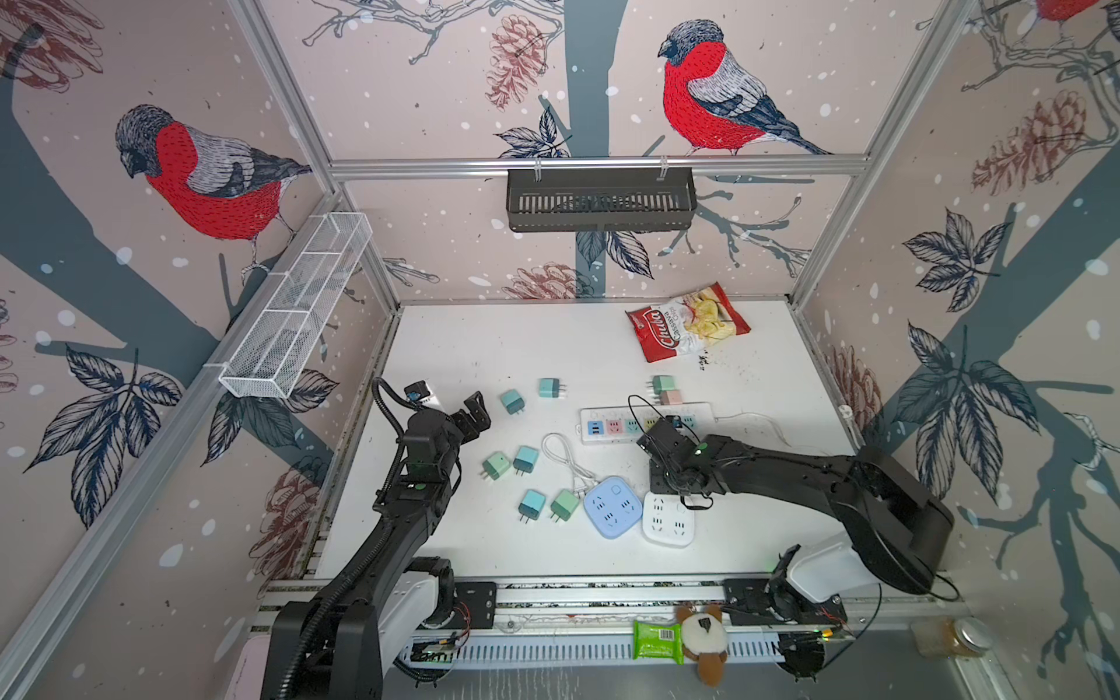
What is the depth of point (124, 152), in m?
0.548
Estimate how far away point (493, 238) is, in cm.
112.2
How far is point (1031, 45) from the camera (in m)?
0.606
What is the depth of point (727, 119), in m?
0.899
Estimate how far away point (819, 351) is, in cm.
116.9
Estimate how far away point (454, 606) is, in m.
0.734
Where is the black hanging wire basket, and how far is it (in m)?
(539, 200), 0.956 m
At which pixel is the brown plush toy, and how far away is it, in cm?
(704, 634), 69.2 cm
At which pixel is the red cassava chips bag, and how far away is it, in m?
(678, 325), 1.122 m
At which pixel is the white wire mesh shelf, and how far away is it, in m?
(266, 363), 0.710 m
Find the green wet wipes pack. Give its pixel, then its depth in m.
(648, 640), 0.704 m
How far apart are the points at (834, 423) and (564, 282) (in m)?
0.768
